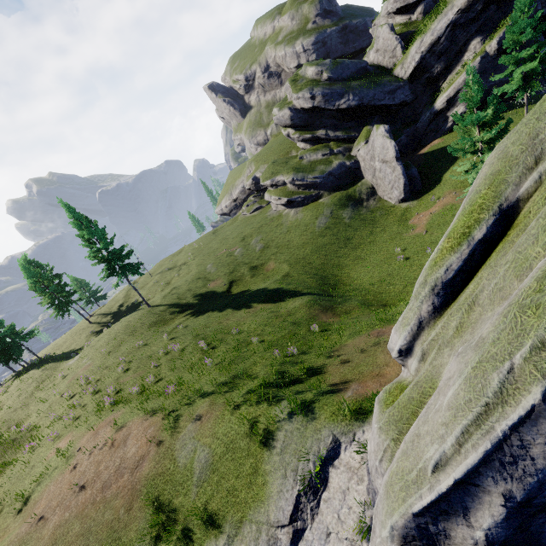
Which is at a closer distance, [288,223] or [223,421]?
[223,421]

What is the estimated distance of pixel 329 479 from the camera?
8.24m

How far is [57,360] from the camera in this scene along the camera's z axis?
110 ft

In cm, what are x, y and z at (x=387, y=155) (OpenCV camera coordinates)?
(1315, -1345, 3130)

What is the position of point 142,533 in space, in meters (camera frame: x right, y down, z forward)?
(-5.03, 10.08, 10.56)

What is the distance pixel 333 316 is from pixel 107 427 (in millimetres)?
16662

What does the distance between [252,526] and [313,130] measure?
143 feet

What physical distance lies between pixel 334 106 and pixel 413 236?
2068cm

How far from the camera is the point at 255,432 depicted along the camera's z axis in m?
10.3

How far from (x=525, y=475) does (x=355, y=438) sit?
20.4 ft

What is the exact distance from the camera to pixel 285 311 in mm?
23594

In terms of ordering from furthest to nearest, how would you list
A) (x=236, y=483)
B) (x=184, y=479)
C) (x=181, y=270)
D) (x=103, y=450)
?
1. (x=181, y=270)
2. (x=103, y=450)
3. (x=184, y=479)
4. (x=236, y=483)

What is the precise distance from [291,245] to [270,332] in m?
17.2

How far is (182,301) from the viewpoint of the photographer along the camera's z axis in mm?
33844

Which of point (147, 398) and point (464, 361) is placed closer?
point (464, 361)

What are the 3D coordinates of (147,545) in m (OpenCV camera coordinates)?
(-4.70, 10.19, 10.20)

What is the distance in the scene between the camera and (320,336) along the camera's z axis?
18.6m

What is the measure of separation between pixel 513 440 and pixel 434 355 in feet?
5.47

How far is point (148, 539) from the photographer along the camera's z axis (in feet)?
33.9

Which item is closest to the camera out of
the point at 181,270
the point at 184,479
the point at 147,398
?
the point at 184,479

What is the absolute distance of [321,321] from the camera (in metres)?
20.9

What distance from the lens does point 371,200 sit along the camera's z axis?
3572 centimetres

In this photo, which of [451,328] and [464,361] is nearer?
[464,361]
